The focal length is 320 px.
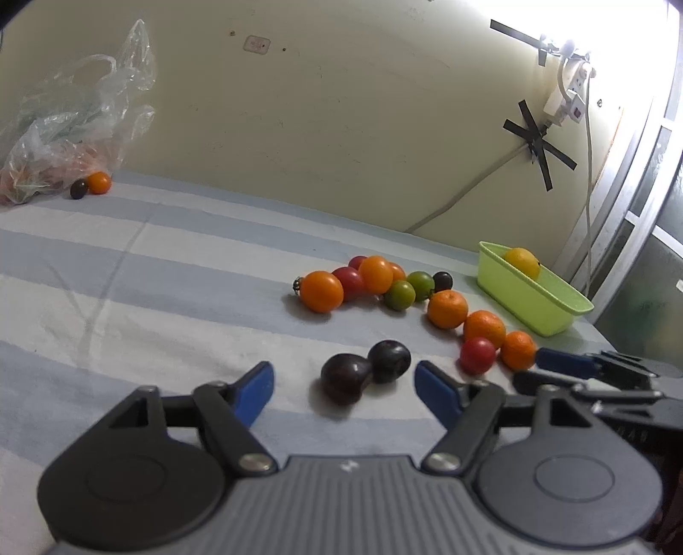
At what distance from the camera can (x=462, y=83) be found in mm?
408

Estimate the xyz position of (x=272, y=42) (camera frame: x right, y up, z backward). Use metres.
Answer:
(-0.108, 0.346, -0.326)

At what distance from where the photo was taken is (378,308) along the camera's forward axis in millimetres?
280

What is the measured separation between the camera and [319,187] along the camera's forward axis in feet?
1.544

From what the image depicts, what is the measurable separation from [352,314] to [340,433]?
0.115 m

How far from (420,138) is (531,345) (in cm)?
36.1

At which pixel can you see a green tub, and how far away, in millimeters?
(534,295), 340 millimeters

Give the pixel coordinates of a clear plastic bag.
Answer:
(64, 137)

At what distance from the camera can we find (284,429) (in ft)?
0.497

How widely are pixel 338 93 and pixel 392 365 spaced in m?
0.391

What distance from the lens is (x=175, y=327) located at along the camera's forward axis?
7.08 inches

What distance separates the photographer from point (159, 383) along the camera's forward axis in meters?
0.143

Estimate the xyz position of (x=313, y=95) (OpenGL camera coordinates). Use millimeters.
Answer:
(-53, 282, -386)

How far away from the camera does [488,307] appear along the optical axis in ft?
1.217

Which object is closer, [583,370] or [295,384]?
[295,384]

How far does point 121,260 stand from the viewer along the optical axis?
0.680ft

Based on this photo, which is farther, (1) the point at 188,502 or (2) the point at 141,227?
(2) the point at 141,227

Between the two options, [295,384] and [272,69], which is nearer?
[295,384]

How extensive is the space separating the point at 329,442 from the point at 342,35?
1.575ft
